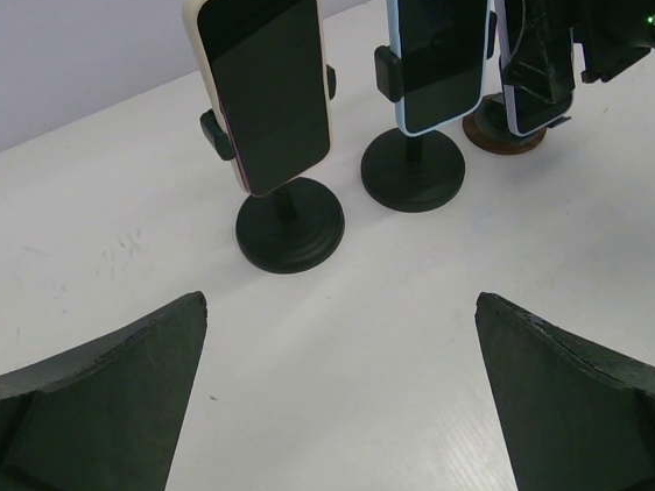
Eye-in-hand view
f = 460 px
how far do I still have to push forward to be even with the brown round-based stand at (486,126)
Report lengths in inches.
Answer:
13.7 inches.
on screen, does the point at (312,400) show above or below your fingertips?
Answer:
Below.
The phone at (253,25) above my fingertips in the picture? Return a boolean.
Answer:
True.
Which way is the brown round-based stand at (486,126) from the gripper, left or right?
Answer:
Right.
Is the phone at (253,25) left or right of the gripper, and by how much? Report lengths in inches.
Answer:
1.8 inches to the left.
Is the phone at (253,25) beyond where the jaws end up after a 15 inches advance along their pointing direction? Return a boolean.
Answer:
False
